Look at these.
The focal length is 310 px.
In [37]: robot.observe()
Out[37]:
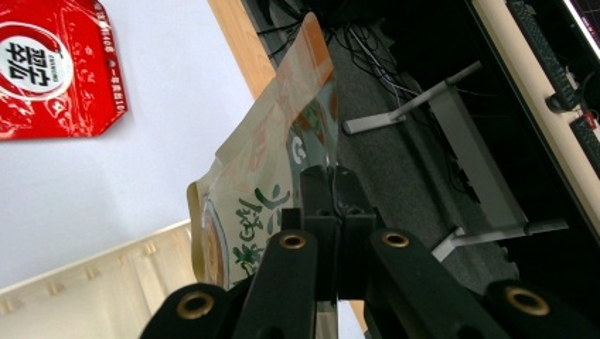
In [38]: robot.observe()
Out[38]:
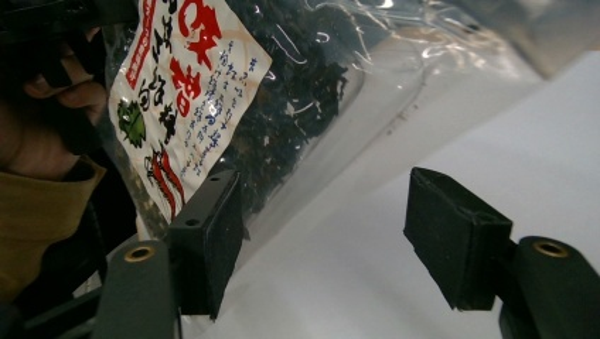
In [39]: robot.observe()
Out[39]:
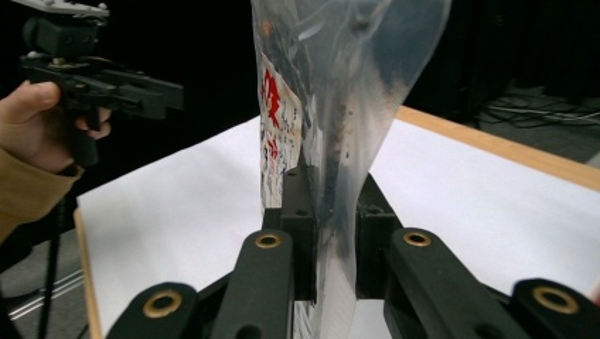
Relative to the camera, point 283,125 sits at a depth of 0.139 m.
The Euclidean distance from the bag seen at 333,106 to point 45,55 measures 0.339 m.
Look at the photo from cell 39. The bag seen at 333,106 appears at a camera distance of 0.072 m.
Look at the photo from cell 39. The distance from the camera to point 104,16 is 0.310 m.
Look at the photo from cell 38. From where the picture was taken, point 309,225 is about 0.294 m away.
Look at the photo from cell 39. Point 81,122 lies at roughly 0.300 m from the camera.
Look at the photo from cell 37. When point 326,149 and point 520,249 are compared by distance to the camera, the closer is point 326,149.
